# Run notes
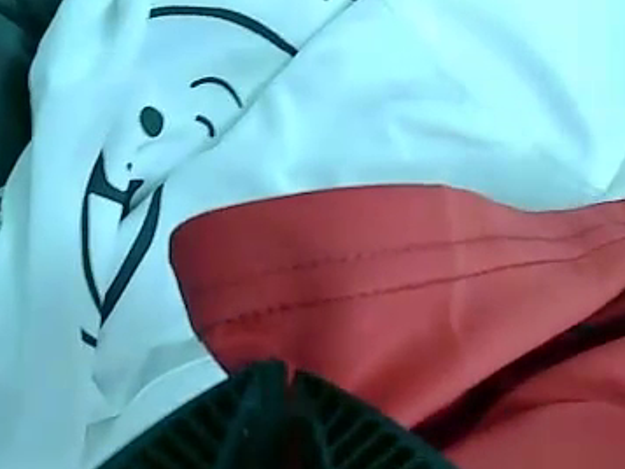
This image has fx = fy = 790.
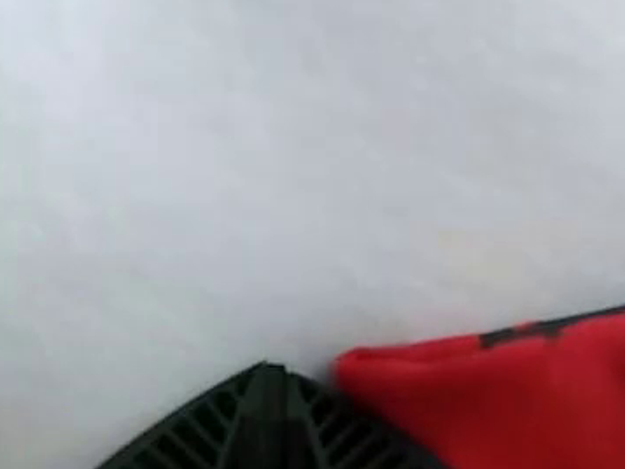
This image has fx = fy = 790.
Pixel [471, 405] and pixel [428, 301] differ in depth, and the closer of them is pixel [471, 405].
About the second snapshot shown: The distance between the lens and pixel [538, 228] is 16 cm.
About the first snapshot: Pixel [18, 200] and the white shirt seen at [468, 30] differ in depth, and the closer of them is pixel [18, 200].
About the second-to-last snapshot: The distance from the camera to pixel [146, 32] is 26 cm.
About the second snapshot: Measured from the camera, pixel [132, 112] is 16 cm away.
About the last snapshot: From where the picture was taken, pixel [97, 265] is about 16 cm away.
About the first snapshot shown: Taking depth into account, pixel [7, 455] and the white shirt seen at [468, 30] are 19 cm apart.
